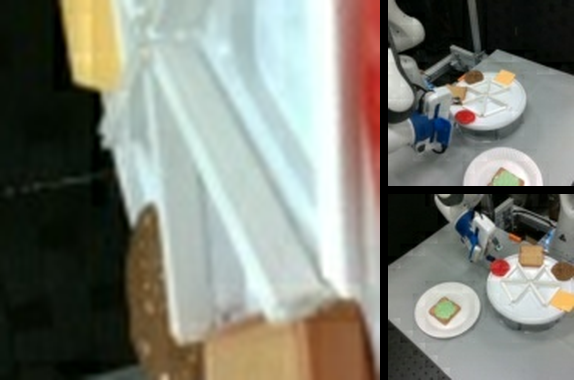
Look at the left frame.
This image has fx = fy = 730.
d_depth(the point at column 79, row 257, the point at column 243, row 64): 55.2 centimetres
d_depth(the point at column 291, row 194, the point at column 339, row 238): 2.2 centimetres
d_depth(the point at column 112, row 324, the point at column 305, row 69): 61.1 centimetres
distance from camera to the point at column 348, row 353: 13.4 centimetres
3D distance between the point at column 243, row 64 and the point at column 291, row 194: 3.8 centimetres
